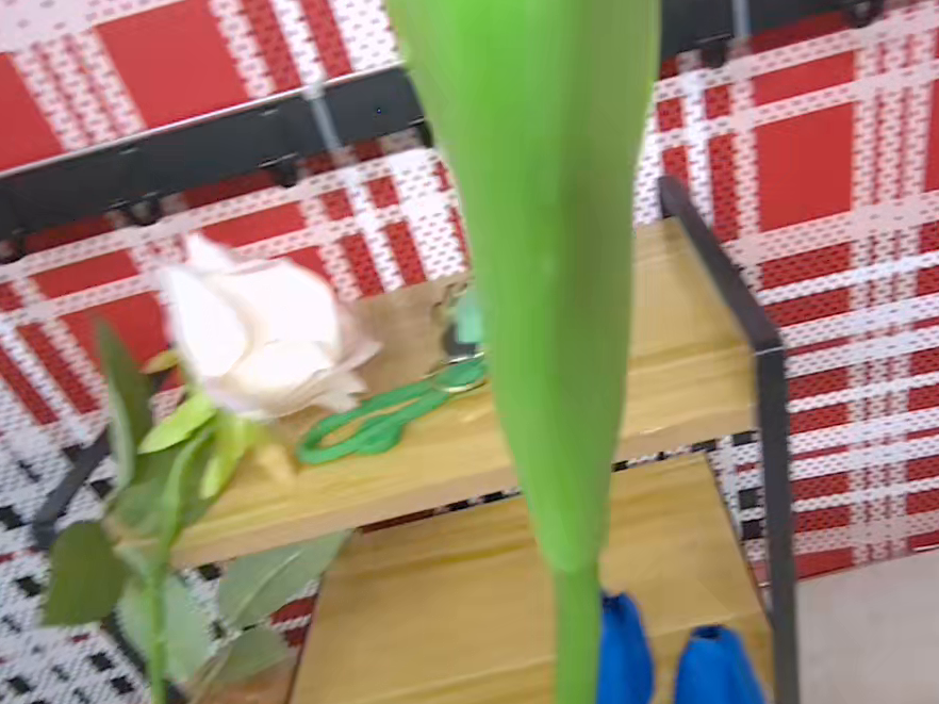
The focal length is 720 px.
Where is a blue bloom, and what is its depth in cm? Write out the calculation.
Position in the image: (720, 703)
Edges: (675, 693), (762, 693)
Apparent size = 762 − 675 = 87 px
Physical size ≈ 3.1 cm
Distance = focal length × physical size / apparent size = 720 × 3.1 / 87 = 25.7 cm
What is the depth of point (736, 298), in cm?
29.2
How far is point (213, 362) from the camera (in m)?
0.261
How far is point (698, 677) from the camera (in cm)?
24.3
